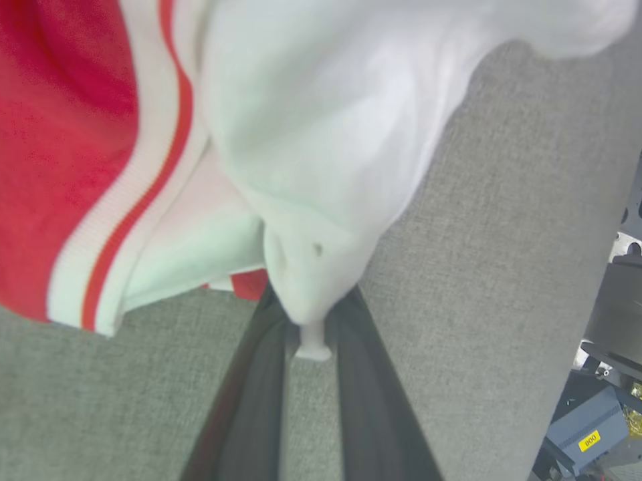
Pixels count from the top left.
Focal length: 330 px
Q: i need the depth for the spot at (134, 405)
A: 4.1 in
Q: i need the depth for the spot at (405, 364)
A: 4.8 in
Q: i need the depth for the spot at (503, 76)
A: 4.5 in
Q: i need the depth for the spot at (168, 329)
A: 4.1 in
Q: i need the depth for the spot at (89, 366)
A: 4.0 in
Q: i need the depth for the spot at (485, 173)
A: 4.6 in
